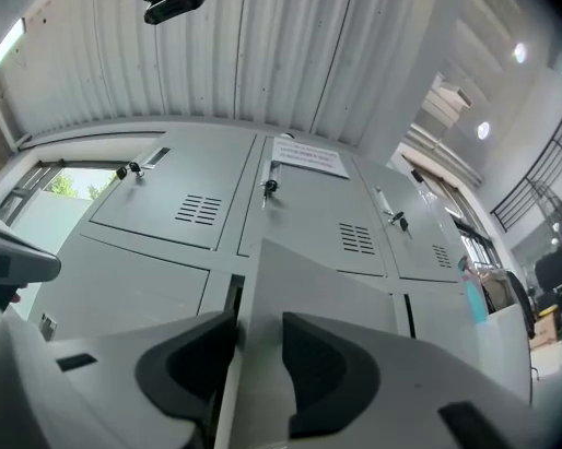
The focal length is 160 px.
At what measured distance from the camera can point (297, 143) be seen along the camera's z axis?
0.504 m

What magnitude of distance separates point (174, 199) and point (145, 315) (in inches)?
7.92

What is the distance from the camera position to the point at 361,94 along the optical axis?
3.898 feet

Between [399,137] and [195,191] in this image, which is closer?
[195,191]

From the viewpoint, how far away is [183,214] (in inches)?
9.76

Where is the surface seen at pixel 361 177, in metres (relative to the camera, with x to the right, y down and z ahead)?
(0.239, -0.138, 0.466)

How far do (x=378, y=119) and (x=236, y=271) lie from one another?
1.707 meters

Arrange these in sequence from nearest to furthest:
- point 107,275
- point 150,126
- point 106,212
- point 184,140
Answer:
point 107,275, point 106,212, point 184,140, point 150,126

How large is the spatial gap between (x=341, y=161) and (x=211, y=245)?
0.462 m

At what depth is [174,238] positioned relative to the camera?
218 millimetres

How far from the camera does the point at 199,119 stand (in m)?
1.284

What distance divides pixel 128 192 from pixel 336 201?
17.32 inches

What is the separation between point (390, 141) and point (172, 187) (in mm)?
1656

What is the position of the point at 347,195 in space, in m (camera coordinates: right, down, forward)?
(0.160, -0.071, 0.389)

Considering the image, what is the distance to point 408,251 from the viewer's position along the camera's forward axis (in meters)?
0.323

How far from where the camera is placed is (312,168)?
41.9cm

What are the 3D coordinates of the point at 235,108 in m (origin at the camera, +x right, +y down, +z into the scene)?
(-0.389, -1.080, 1.317)

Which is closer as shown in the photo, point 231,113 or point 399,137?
point 399,137

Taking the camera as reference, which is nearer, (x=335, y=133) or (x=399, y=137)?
(x=399, y=137)

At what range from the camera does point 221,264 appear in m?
0.214

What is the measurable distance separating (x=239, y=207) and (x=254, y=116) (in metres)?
1.485

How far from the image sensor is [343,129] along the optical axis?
146.2 centimetres

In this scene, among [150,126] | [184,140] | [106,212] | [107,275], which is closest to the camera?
[107,275]
